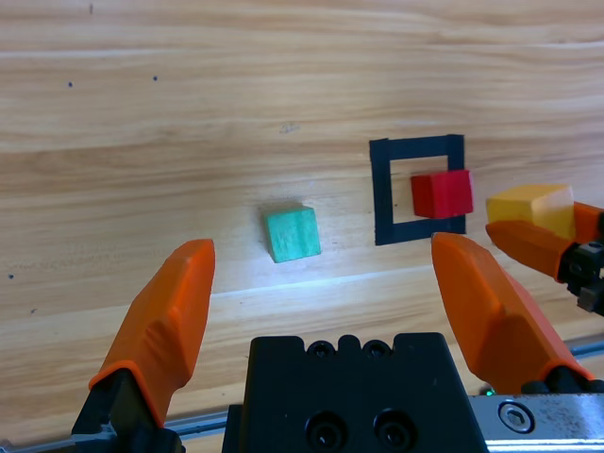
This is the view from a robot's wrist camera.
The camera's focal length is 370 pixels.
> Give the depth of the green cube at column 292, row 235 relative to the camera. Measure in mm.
312 mm
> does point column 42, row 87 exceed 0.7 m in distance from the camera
No
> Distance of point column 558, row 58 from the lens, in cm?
38.7 cm
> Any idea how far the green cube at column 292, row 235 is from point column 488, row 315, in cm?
22.2 cm
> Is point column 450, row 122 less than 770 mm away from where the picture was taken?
Yes
